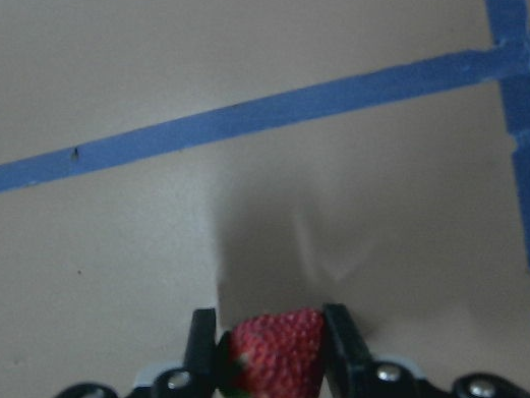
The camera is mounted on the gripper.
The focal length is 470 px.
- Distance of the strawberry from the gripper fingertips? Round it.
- 0.03 m
